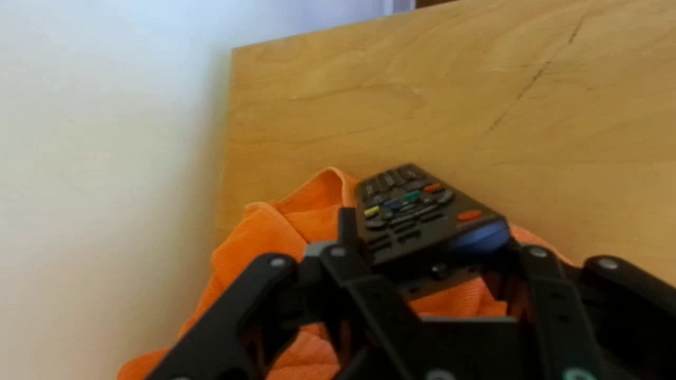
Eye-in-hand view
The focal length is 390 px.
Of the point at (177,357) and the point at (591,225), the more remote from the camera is the point at (591,225).
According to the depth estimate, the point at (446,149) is 31 cm from the camera.
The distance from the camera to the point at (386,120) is 34 cm.
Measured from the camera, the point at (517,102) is 29 cm away.
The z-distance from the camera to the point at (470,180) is 30 cm.
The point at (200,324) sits 9 cm from the camera.
